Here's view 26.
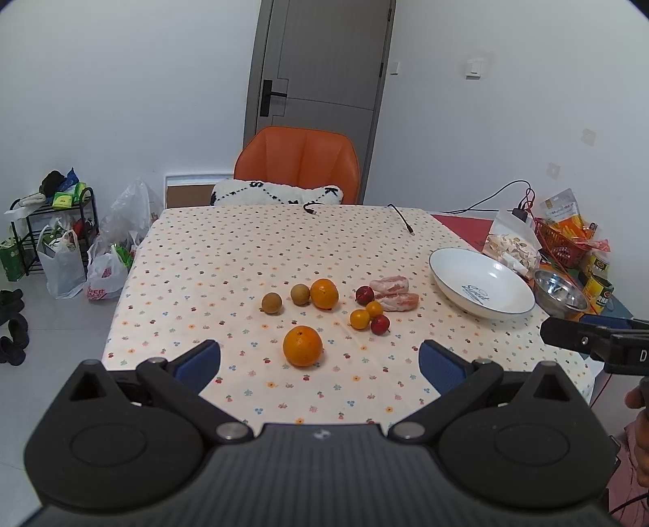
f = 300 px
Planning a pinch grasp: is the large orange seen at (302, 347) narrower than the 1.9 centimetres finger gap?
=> No.
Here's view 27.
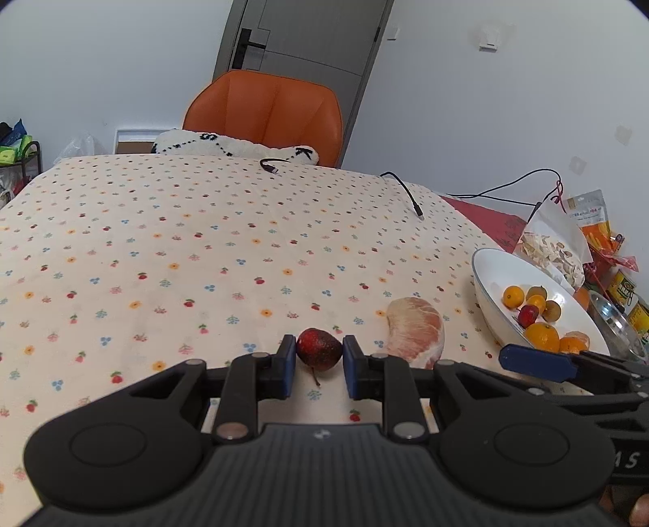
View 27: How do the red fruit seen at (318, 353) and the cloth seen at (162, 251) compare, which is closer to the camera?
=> The red fruit.
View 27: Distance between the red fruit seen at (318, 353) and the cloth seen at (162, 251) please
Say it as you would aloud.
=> Sixteen centimetres.
